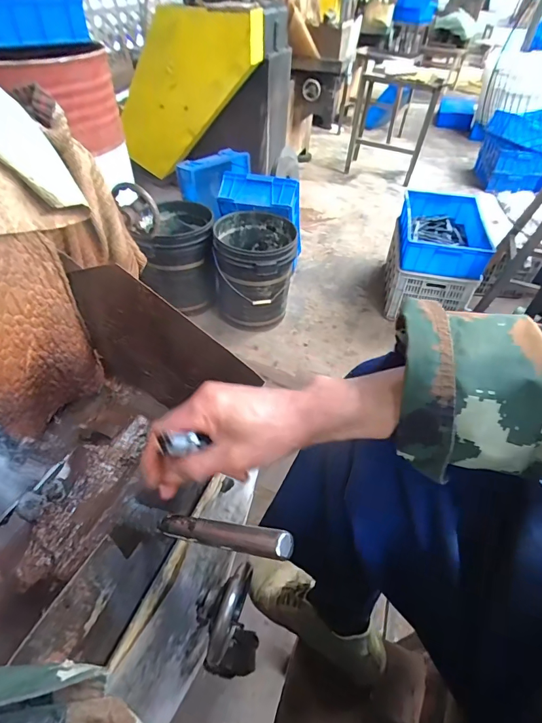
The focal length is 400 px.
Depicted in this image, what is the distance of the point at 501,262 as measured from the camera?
2.053 meters

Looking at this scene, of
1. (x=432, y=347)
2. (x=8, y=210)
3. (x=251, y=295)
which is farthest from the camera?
(x=251, y=295)

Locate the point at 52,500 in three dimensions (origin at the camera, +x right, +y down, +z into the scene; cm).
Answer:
(-19.9, 12.7, 36.3)

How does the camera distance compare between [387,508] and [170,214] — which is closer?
[387,508]

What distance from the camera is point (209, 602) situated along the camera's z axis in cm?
49.8

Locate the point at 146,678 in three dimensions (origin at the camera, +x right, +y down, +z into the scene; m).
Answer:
(-0.133, 0.340, 0.427)

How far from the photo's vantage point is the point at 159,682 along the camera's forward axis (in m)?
0.464

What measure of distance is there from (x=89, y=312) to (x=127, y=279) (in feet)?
0.395

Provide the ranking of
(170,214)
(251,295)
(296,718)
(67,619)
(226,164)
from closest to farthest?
(67,619) → (296,718) → (251,295) → (170,214) → (226,164)

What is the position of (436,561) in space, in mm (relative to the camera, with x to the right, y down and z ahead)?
(141, 170, 338)

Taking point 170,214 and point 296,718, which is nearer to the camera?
point 296,718

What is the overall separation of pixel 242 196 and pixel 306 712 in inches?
72.25

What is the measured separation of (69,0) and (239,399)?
6.962ft

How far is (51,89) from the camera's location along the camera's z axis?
1.407 metres

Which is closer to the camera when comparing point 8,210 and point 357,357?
point 8,210

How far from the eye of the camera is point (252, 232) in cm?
192.5

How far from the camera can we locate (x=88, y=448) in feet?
1.306

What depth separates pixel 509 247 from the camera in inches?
74.93

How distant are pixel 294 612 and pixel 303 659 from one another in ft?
0.240

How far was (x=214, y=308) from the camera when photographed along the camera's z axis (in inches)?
76.75

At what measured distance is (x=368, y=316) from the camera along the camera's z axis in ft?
6.762

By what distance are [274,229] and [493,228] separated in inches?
45.23

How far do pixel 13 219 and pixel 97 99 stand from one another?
1.450 metres
